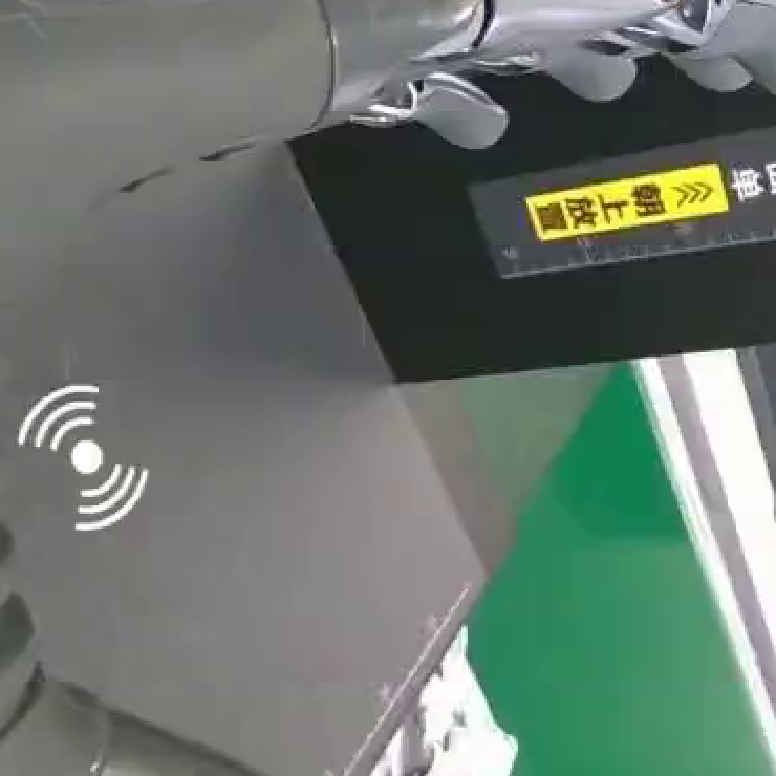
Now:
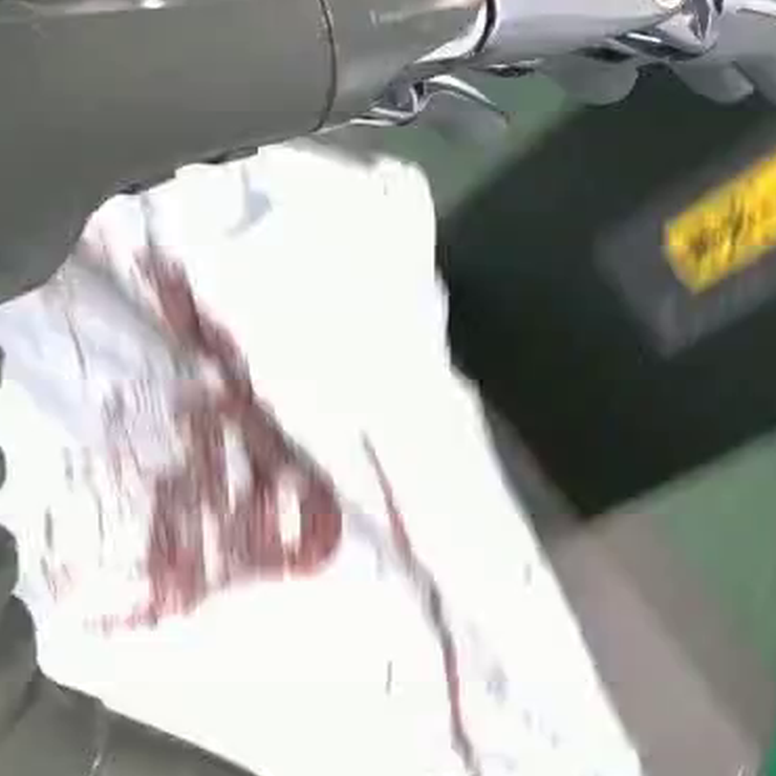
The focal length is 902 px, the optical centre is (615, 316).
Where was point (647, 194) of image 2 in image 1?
[523, 170]
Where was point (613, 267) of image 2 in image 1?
[479, 204]
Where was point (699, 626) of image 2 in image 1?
[467, 469]
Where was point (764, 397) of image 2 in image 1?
[564, 337]
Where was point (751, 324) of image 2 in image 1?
[571, 284]
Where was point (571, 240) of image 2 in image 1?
[450, 173]
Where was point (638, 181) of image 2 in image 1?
[517, 152]
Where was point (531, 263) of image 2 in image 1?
[413, 177]
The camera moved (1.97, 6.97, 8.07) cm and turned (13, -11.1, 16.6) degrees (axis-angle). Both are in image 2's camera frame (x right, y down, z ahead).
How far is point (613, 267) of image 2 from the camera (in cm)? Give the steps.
Same point in image 1: (479, 204)
Lens distortion: small
With the camera's turn undone = (479, 204) rotated by (-13, 11.1, -16.6) degrees = (657, 425)
Shift in y = 425 - 267 = 158 px
Pixels from centre = 425 - 316 = 109 px
Depth = (focal length · move down - pixels from centre · move ahead) / shift = (902 · 6.97 - 109 · 8.07) / 158 = (6286.94 - 879.63) / 158 = 5407.31 / 158 = 34.2 cm
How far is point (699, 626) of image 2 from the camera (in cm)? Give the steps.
Same point in image 1: (467, 469)
Lens distortion: small
With the camera's turn undone = (467, 469) rotated by (-13, 11.1, -16.6) degrees = (721, 701)
Shift in y = 701 - 626 = 75 px
Pixels from centre = 701 - 316 = 385 px
Depth = (focal length · move down - pixels from centre · move ahead) / shift = (902 · 6.97 - 385 · 8.07) / 75 = (6286.94 - 3106.95) / 75 = 3179.99 / 75 = 42.4 cm
